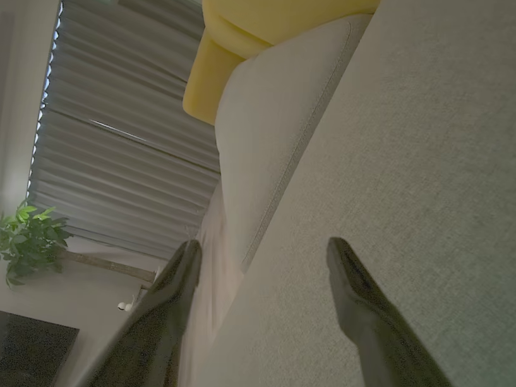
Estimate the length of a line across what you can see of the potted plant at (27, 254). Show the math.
True span ≈ 71.1 cm
Opposite edges: (20, 285), (37, 213)
Span in the image = √((37 - 20)² + (285 - 213)²) = 74 px
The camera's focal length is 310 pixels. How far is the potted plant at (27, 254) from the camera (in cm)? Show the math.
Distance = focal length × true span / span in the image = 310 × 71.1 / 74 = 297.9 cm
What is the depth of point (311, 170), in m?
0.35
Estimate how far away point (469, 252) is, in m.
0.15
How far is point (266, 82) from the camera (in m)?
0.87
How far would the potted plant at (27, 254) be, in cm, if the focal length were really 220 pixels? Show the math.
Distance = focal length × true span / span in the image = 220 × 71.1 / 74 = 211.4 cm
